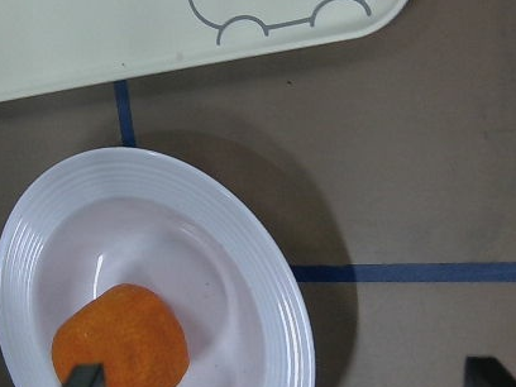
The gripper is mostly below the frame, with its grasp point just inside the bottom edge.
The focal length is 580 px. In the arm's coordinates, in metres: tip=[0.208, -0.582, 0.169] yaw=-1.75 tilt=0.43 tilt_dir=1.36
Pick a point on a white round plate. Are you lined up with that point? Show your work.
White round plate: pixel (113, 216)
Spot straight below the gripper: (388, 249)
Error right in the picture ≈ -0.160 m
Error up in the picture ≈ 0.012 m
Picture right, in the arm's axes = (cos(yaw), sin(yaw)) = (cos(-1.75), sin(-1.75)) = (-0.178, -0.984)
Picture up, in the arm's axes = (-sin(yaw), cos(yaw)) = (0.984, -0.178)
Move = error right × picture right + error up × picture up = -0.160 × (-0.178, -0.984) + 0.012 × (0.984, -0.178) = (0.040, 0.155) m
New position = tip + move = (0.208, -0.582) + (0.040, 0.155) = (0.248, -0.427) m
Distance to move = √(0.040² + 0.155²) = 0.160 m
Lined up (within 0.02 m)? 0.160 ≥ 0.02, so no
